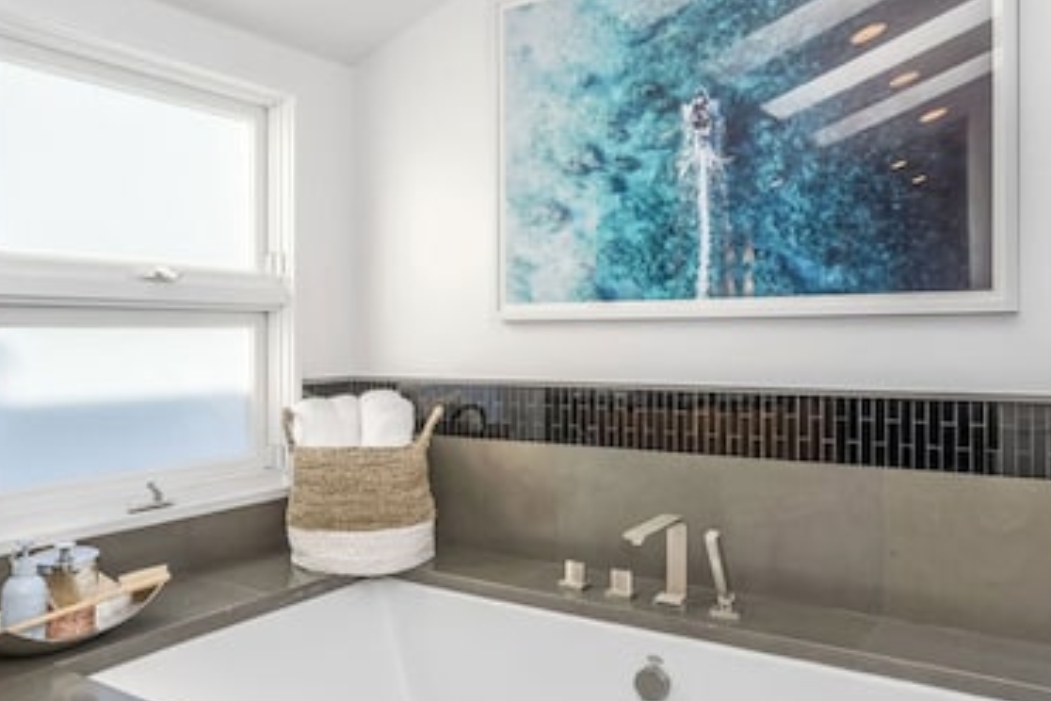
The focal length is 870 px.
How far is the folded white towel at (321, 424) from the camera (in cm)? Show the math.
Edges: (291, 421), (361, 421)
True span ≈ 19.0 cm
Span in the image = 361 - 291 = 70 px
Distance = focal length · true span / span in the image = 870 · 19.0 / 70 = 236.1 cm
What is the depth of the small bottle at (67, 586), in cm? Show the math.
Edges: (69, 543), (69, 640)
True span ≈ 20.8 cm
Span in the image = 640 - 543 = 97 px
Distance = focal length · true span / span in the image = 870 · 20.8 / 97 = 186.6 cm
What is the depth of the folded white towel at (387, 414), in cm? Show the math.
Edges: (387, 388), (387, 448)
True span ≈ 16.3 cm
Span in the image = 448 - 388 = 60 px
Distance = focal length · true span / span in the image = 870 · 16.3 / 60 = 236.3 cm
